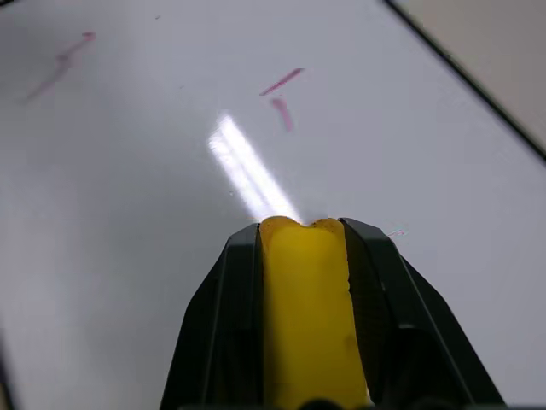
Question: How do the point at (264, 75) and the eraser @ (307, 316) compare, which is closer to the camera?
Answer: the eraser @ (307, 316)

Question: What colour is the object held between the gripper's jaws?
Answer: Yellow

Question: Which object, the point at (294, 371) or the point at (277, 122), has more distance to the camera?
Answer: the point at (277, 122)

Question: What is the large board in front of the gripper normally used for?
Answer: It is used for writing or drawing with markers that can be wiped off.

Question: depth of the point at (245, 230) relative to the point at (194, 318), how much more
Answer: 3.1 centimeters

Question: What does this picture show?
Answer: A black gripper holds a yellow object over a shiny whiteboard with a few pinkish-red marks on it.

Question: Estimate depth: the point at (217, 310).
Answer: 6.5 centimeters

